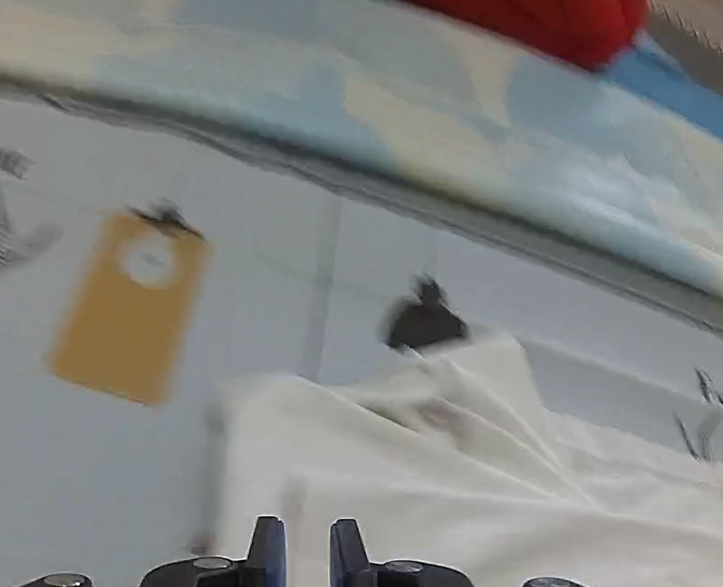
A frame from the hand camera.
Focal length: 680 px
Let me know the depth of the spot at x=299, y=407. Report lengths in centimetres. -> 31.7
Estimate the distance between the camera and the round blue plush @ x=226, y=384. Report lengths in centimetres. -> Not visible.
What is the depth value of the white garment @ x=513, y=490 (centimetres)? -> 33.8
